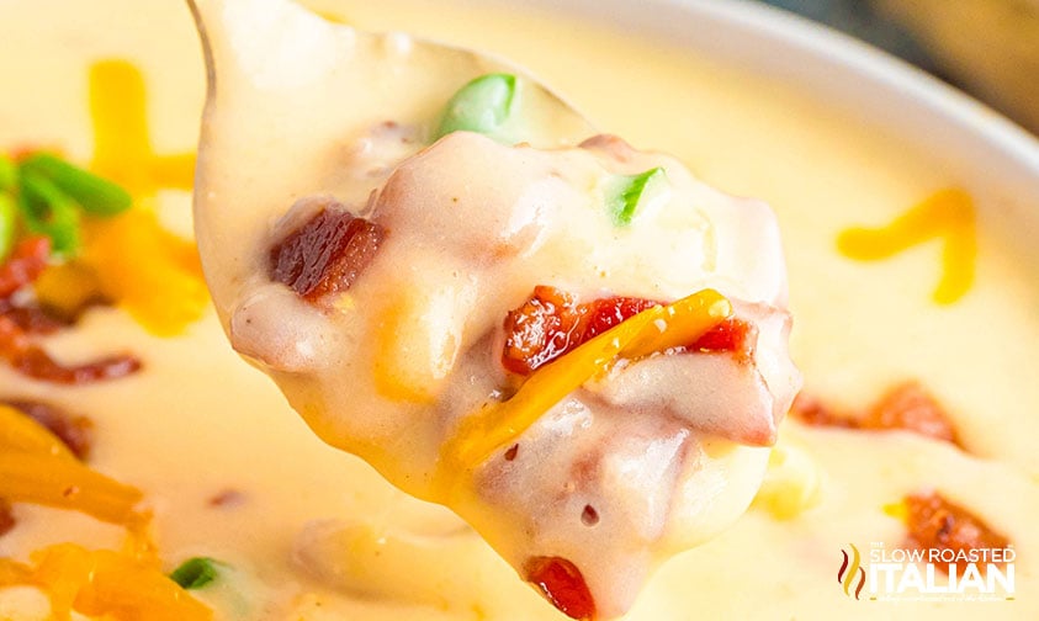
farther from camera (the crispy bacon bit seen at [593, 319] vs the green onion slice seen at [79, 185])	The green onion slice.
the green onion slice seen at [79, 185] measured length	1.2 cm.
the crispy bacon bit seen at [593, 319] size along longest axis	1.8 cm.
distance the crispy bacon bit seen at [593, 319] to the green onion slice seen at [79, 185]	7.6 cm.
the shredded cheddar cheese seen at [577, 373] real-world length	2.3 cm.
